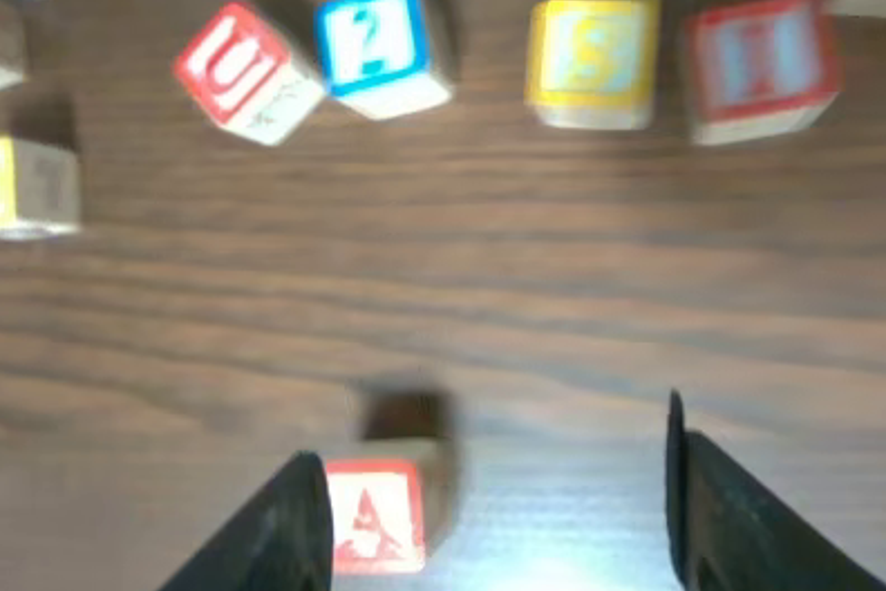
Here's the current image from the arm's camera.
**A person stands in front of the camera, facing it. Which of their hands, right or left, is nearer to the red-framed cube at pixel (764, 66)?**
left

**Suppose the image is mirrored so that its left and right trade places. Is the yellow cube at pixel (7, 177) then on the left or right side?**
right

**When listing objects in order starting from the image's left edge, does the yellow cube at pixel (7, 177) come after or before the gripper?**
before

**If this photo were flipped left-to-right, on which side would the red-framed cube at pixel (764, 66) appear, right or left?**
left

